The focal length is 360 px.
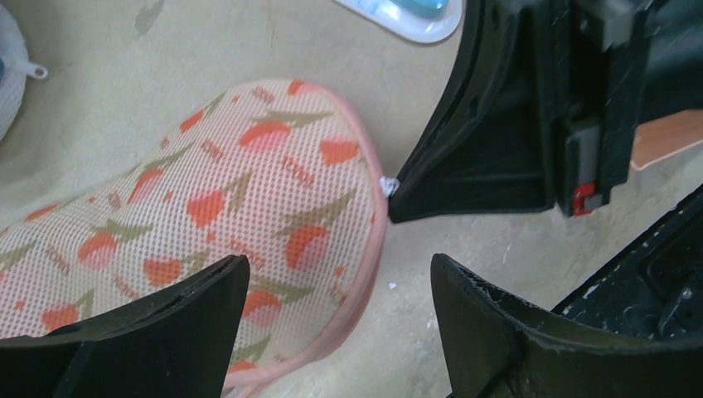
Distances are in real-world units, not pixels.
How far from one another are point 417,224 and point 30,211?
0.914ft

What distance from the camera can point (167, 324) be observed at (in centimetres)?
8.2

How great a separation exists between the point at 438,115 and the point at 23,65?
0.866 ft

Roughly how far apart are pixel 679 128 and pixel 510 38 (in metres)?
0.26

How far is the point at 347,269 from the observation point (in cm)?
17.5

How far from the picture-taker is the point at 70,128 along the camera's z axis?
0.832 ft

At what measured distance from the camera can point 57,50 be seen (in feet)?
0.84

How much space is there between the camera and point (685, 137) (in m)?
0.26

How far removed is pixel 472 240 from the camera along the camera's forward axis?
0.948 ft

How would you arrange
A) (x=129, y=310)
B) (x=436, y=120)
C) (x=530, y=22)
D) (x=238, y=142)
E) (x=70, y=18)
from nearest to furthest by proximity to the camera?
(x=129, y=310)
(x=530, y=22)
(x=436, y=120)
(x=238, y=142)
(x=70, y=18)

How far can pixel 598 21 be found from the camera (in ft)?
0.31

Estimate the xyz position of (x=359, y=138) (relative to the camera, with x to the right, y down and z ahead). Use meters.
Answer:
(0.002, -0.034, 0.193)

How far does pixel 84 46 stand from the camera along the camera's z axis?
25.9 cm

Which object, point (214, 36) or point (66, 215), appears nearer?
point (66, 215)

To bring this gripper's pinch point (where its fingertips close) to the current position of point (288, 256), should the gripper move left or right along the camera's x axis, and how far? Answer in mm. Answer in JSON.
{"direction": "left", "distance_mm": 27}

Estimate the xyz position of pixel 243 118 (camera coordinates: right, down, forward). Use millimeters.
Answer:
(-67, -50, 212)

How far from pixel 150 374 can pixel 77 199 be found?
8.28 inches

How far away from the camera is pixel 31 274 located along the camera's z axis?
21.2cm

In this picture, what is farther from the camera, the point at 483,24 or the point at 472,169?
the point at 472,169

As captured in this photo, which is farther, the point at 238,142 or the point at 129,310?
the point at 238,142

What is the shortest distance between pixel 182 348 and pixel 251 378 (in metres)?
0.12

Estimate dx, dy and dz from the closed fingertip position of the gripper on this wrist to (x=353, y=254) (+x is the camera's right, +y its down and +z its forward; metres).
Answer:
(0.006, 0.001, 0.027)

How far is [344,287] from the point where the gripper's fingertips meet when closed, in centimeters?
3.1

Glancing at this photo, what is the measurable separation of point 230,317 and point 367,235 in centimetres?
7.5

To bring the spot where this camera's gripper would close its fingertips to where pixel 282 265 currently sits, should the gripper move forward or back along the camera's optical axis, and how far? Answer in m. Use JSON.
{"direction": "forward", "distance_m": 0.035}

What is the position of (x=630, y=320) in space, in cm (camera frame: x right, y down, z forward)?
(23.2, 10.0, 29.9)

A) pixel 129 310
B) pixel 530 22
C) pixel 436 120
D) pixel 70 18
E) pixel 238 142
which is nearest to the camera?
pixel 129 310
